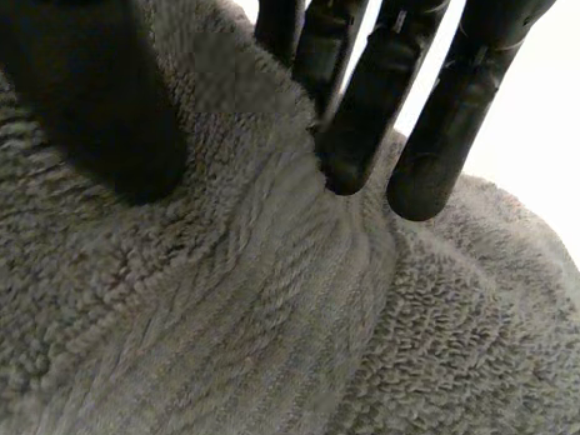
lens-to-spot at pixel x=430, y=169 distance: 12 centimeters
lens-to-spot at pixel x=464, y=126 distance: 11 centimeters
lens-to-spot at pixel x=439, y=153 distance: 11 centimeters
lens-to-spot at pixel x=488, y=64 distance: 11 centimeters
